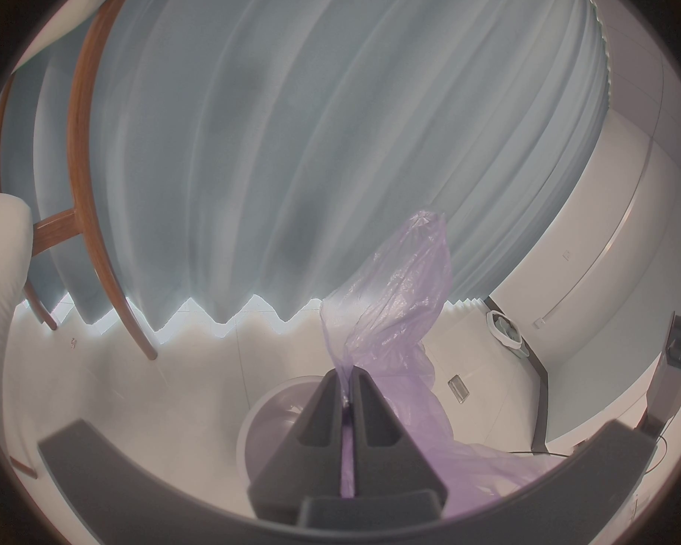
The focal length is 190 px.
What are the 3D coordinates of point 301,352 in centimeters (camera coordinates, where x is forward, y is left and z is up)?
(55.5, 12.0, -24.2)

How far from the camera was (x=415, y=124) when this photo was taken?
36.3cm

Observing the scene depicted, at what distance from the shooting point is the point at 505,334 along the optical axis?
1233 mm

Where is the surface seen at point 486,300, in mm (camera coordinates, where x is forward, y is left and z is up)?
(1692, -1510, -291)

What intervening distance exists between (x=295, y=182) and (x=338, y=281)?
35.9cm

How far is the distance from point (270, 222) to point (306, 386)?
335mm

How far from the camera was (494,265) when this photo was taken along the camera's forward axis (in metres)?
1.046

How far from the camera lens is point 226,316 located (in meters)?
0.456

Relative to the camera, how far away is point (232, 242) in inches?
12.63

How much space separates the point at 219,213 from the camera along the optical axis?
0.295 m

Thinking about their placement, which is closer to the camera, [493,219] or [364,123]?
[364,123]

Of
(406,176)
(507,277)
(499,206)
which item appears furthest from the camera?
(507,277)

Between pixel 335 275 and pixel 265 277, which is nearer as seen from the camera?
pixel 265 277

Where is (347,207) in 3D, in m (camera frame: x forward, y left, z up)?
(0.360, -0.012, 0.124)

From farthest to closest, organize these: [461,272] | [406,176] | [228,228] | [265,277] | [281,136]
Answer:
[461,272] → [265,277] → [406,176] → [228,228] → [281,136]

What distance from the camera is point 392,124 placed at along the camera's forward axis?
0.267 metres

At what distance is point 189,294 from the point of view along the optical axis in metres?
0.453

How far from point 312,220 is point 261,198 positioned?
0.405 feet

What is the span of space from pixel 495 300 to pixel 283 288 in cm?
202.0

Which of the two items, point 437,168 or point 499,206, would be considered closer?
point 437,168

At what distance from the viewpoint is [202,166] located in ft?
0.875

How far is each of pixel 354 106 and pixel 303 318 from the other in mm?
613

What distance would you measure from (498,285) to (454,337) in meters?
1.104
